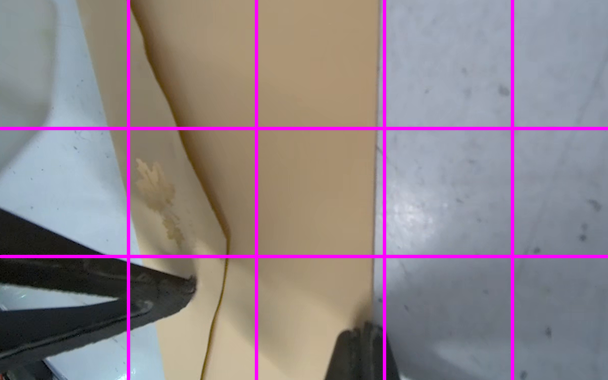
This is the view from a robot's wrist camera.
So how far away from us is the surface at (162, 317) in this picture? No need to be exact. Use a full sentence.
The surface at (162, 317) lies at roughly 15 cm from the camera.
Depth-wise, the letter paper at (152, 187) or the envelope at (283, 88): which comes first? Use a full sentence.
Of the letter paper at (152, 187) and the envelope at (283, 88), the lower depth value goes to the envelope.
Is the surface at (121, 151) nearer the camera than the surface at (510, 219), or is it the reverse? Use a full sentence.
The nearer to the camera, of the surface at (121, 151) and the surface at (510, 219), is the surface at (510, 219).
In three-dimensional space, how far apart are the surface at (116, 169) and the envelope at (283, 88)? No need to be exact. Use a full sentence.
Measured point to point, the surface at (116, 169) and the envelope at (283, 88) are 10 cm apart.
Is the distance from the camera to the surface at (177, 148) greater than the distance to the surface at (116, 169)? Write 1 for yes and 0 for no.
0
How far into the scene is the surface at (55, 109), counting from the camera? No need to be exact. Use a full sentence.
Judging by eye, the surface at (55, 109) is 17 cm from the camera.
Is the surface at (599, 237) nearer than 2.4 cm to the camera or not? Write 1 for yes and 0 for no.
0
